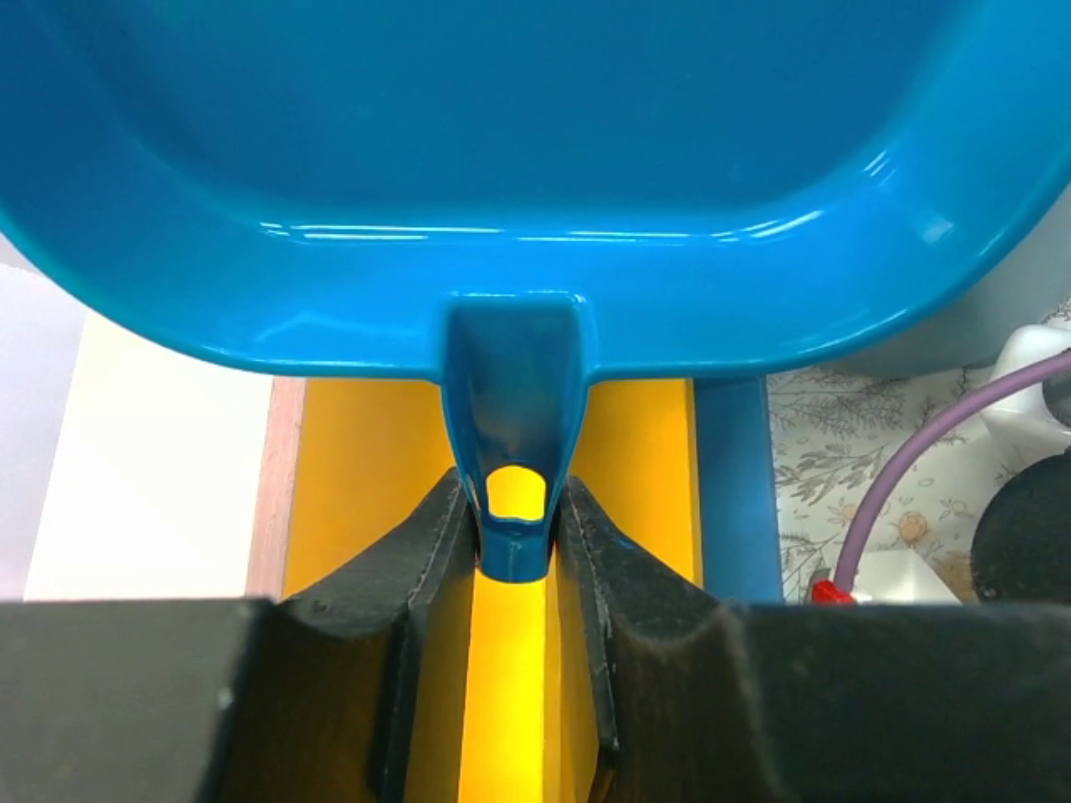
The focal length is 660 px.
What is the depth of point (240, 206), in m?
0.098
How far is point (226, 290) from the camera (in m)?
0.093
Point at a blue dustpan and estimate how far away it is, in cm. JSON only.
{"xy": [514, 204], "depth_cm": 10.0}
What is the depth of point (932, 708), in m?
0.030
